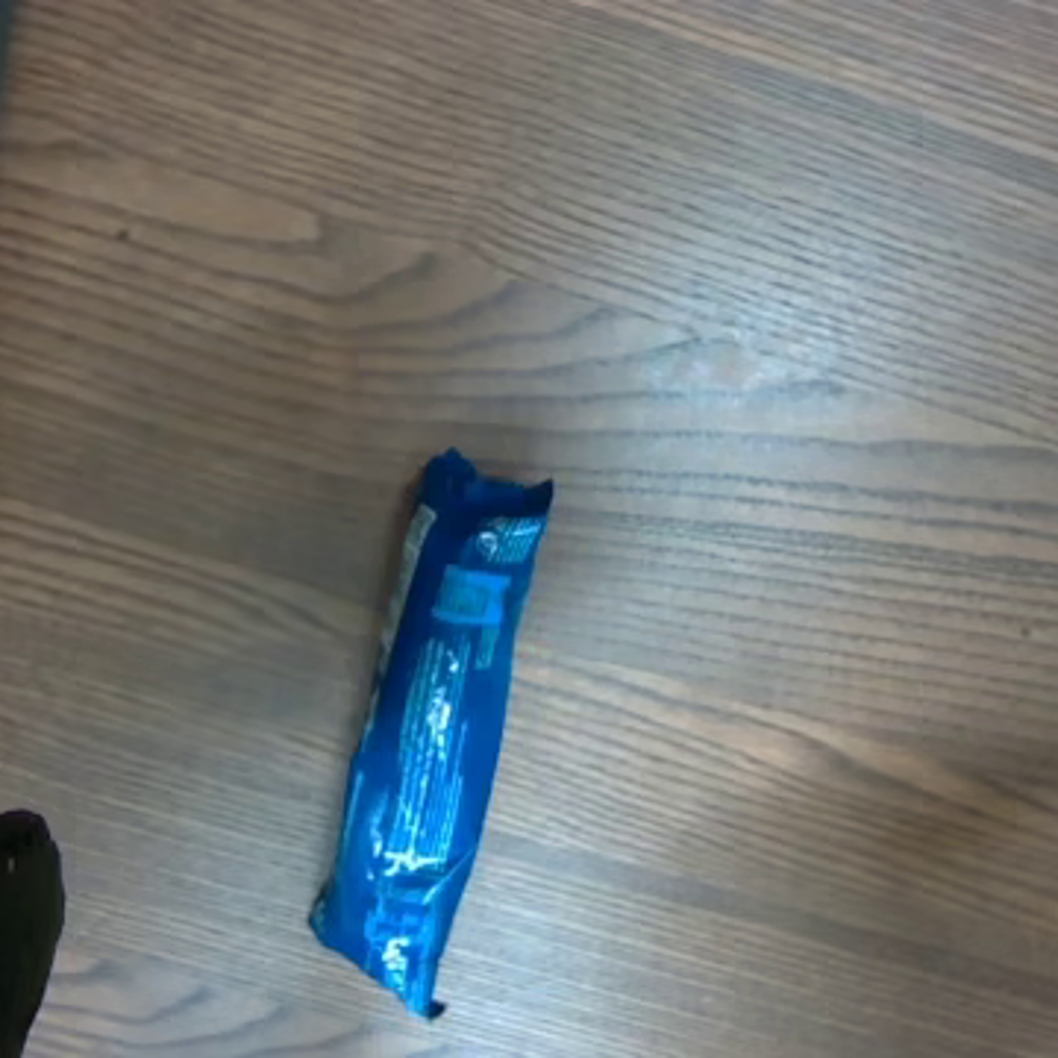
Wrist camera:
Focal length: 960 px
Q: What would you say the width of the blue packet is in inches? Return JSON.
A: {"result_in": 1.7}
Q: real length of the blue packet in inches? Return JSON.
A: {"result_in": 6.7}
